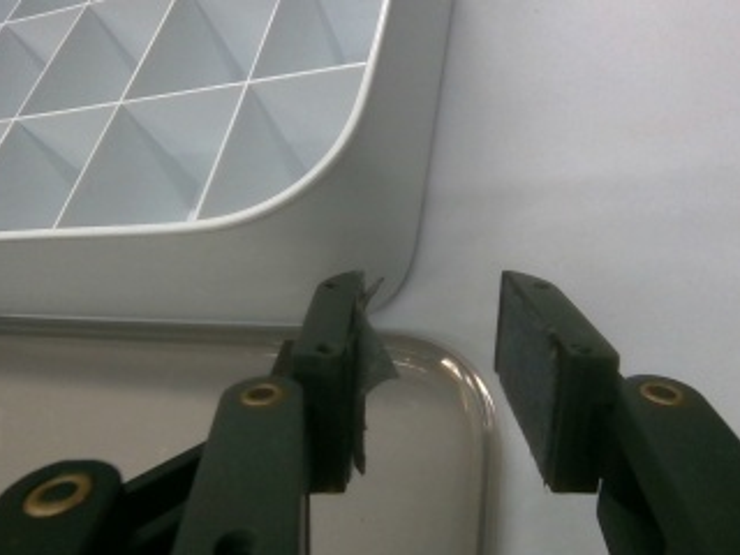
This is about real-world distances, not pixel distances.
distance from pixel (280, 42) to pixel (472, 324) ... 0.136 meters
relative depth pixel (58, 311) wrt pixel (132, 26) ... -0.049 meters
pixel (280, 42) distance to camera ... 0.204 meters
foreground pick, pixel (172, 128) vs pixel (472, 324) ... pixel (472, 324)
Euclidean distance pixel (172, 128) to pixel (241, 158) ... 0.054 meters
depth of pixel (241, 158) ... 0.180 meters
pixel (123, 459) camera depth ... 0.185 meters
